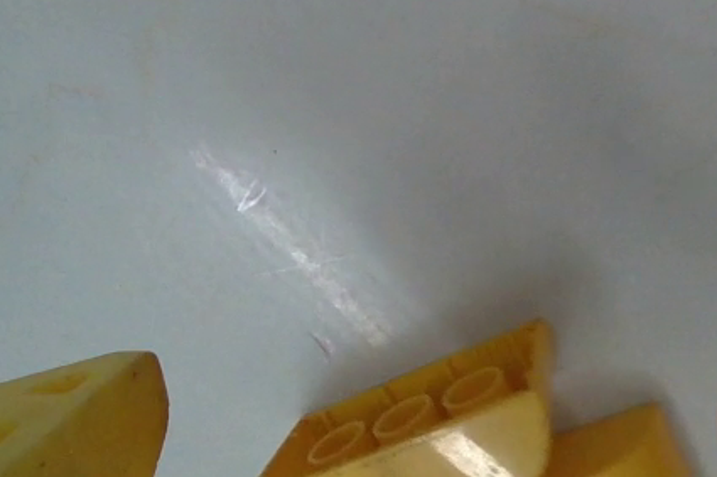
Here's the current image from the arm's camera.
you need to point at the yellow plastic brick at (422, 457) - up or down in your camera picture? down
